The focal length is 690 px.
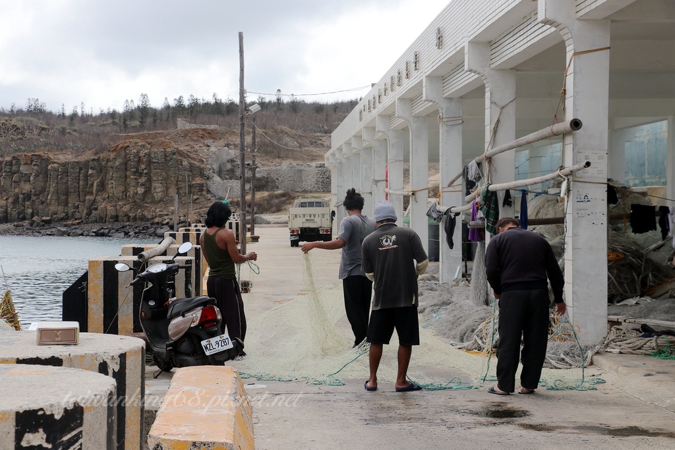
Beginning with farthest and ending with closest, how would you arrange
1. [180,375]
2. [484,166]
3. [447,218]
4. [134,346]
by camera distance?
1. [447,218]
2. [484,166]
3. [180,375]
4. [134,346]

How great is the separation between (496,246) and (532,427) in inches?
70.2

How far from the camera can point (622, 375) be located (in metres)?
6.65

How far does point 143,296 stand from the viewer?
639 centimetres

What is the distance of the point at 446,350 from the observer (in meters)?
7.75

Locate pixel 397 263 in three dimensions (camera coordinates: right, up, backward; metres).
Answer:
(0.54, -0.34, -6.23)

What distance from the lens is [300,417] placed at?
5.23 m

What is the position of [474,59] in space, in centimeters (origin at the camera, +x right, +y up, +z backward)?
(228, 276, -1154)

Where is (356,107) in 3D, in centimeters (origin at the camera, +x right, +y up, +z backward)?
(77, 468, -2741)

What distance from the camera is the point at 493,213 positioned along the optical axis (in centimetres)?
1088

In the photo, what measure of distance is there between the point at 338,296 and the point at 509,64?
4861 millimetres

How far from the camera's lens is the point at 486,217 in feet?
35.7

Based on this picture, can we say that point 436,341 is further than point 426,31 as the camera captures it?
No

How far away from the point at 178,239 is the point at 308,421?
1255 centimetres

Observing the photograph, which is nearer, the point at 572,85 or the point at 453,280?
the point at 572,85

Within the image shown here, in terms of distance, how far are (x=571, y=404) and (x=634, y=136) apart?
1841 centimetres

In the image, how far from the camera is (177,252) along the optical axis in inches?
273

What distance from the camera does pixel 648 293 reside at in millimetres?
10906

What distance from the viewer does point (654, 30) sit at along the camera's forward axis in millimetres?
10312

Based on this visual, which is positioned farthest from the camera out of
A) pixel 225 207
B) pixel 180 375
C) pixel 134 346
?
pixel 225 207

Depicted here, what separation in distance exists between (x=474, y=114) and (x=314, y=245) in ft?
43.9

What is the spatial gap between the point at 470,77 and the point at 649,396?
8.07 meters

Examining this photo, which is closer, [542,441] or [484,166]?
[542,441]
